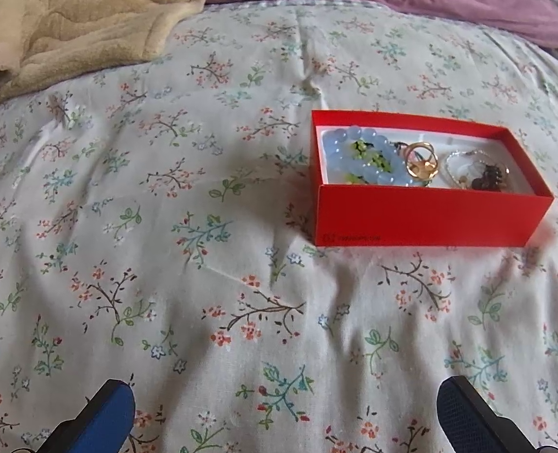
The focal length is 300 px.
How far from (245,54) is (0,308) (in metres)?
0.392

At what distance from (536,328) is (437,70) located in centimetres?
34.7

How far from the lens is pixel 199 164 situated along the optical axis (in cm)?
30.7

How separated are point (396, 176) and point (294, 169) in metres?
0.093

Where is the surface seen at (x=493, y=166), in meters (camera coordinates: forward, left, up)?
(0.232, -0.161, 0.050)

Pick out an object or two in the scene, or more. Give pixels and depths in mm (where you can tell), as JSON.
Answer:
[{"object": "pale blue bead bracelet", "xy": [346, 148]}, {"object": "thin silver bracelet", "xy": [465, 160]}, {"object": "beige fleece blanket", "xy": [45, 8]}, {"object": "dark hair clip", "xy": [489, 176], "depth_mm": 228}, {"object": "red box", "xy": [429, 214], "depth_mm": 221}]

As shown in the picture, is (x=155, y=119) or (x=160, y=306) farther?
(x=155, y=119)

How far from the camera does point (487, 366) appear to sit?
182 millimetres

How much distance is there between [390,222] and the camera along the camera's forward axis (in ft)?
0.747

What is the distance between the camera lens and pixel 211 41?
44.0 cm

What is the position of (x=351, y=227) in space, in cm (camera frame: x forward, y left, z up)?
(23.4, -4.9, 0.0)

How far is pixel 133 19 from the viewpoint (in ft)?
1.601

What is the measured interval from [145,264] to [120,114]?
26.2 centimetres

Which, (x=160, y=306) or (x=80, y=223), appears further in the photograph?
(x=80, y=223)

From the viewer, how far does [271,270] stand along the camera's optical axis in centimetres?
23.0

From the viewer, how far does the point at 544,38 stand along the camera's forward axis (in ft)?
1.756

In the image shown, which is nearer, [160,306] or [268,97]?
[160,306]

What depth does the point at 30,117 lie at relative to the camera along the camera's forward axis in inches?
17.73
